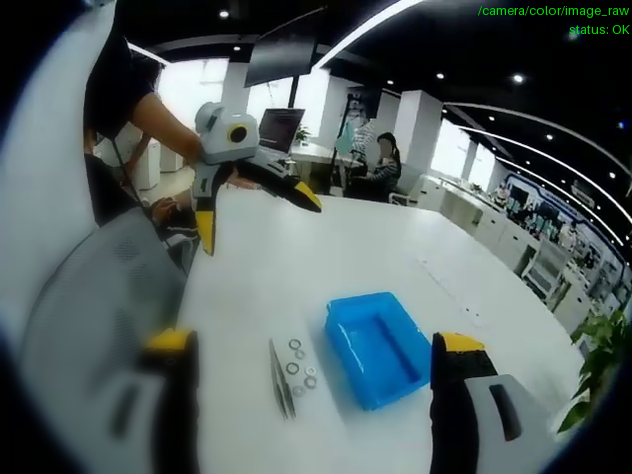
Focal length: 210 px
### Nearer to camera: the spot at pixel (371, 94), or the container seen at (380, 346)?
Should be the container seen at (380, 346).

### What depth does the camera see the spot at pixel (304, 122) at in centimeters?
Approximately 392.0 centimetres.

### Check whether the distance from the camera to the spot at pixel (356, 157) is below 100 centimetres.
nope

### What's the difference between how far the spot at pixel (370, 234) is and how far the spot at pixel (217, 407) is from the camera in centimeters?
By about 48.1 centimetres.

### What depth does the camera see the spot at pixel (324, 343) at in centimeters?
Somewhere near 28.3 centimetres.

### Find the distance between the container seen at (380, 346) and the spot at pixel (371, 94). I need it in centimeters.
Best guess: 200.8 centimetres.

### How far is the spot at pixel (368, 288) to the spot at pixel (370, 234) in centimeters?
The distance is about 26.7 centimetres.

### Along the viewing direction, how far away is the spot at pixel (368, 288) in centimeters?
About 41.3 centimetres.

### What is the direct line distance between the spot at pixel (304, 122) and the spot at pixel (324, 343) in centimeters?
Around 451.5 centimetres.

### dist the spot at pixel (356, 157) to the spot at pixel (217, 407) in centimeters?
approx 256.9 centimetres

